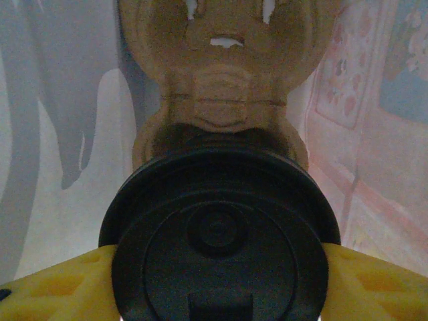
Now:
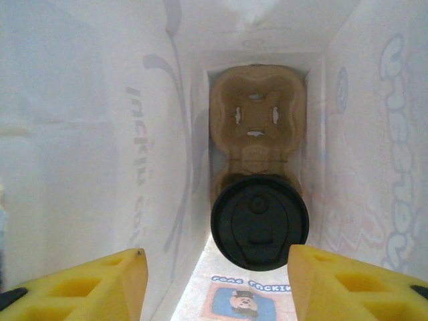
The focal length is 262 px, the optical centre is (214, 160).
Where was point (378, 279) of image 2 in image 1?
on the gripper
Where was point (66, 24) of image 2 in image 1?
out of view
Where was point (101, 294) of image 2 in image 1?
on the gripper
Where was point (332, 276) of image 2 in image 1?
on the gripper
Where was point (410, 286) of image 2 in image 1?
on the gripper
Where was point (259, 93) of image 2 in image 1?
out of view
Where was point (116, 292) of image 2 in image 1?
on the gripper
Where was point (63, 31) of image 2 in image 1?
out of view
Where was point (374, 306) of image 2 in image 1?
on the gripper
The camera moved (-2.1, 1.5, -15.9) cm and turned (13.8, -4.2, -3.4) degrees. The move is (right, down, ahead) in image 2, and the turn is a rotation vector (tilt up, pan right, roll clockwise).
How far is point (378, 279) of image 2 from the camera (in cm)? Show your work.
Match in image 1: it moves with the camera, so can't triangulate
Depth ≈ 6.7 cm
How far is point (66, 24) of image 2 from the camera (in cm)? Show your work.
Match in image 1: out of view, so can't triangulate
Depth ≈ 8.7 cm
